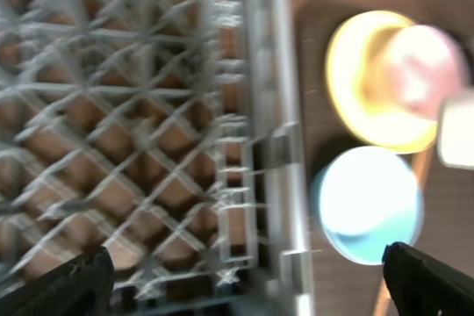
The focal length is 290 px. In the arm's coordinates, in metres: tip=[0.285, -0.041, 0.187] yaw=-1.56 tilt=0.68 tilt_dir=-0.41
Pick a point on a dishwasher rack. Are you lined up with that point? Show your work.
Dishwasher rack: pixel (132, 153)
Where the gripper would land if lowered straight down: (182, 222)
Offset right in the picture ≈ -0.049 m
Offset up in the picture ≈ 0.065 m
Picture right, in the arm's axes = (cos(yaw), sin(yaw)) = (cos(-1.56), sin(-1.56)) = (0.011, -1.000)
Picture up, in the arm's axes = (-sin(yaw), cos(yaw)) = (1.000, 0.011)
Move = offset right × picture right + offset up × picture up = -0.049 × (0.011, -1.000) + 0.065 × (1.000, 0.011) = (0.064, 0.050) m
Goal = tip + move = (0.285, -0.041) + (0.064, 0.050) = (0.349, 0.009) m
Distance to move = √(0.064² + 0.050²) = 0.081 m
Lined up (within 0.02 m)? 0.081 ≥ 0.02, so no
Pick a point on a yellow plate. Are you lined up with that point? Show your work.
Yellow plate: pixel (388, 127)
Where the gripper would land if lowered straight down: (182, 222)
Offset right in the picture ≈ 0.253 m
Offset up in the picture ≈ 0.115 m
Picture right, in the arm's axes = (cos(yaw), sin(yaw)) = (cos(-1.56), sin(-1.56)) = (0.011, -1.000)
Picture up, in the arm's axes = (-sin(yaw), cos(yaw)) = (1.000, 0.011)
Move = offset right × picture right + offset up × picture up = 0.253 × (0.011, -1.000) + 0.115 × (1.000, 0.011) = (0.118, -0.252) m
Goal = tip + move = (0.285, -0.041) + (0.118, -0.252) = (0.403, -0.293) m
Distance to move = √(0.118² + (-0.252)²) = 0.278 m
Lined up (within 0.02 m)? 0.278 ≥ 0.02, so no
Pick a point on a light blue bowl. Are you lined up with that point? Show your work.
Light blue bowl: pixel (364, 197)
Where the gripper would land if lowered straight down: (182, 222)
Offset right in the picture ≈ 0.199 m
Offset up in the picture ≈ 0.027 m
Picture right, in the arm's axes = (cos(yaw), sin(yaw)) = (cos(-1.56), sin(-1.56)) = (0.011, -1.000)
Picture up, in the arm's axes = (-sin(yaw), cos(yaw)) = (1.000, 0.011)
Move = offset right × picture right + offset up × picture up = 0.199 × (0.011, -1.000) + 0.027 × (1.000, 0.011) = (0.029, -0.199) m
Goal = tip + move = (0.285, -0.041) + (0.029, -0.199) = (0.314, -0.240) m
Distance to move = √(0.029² + (-0.199)²) = 0.201 m
Lined up (within 0.02 m)? 0.201 ≥ 0.02, so no
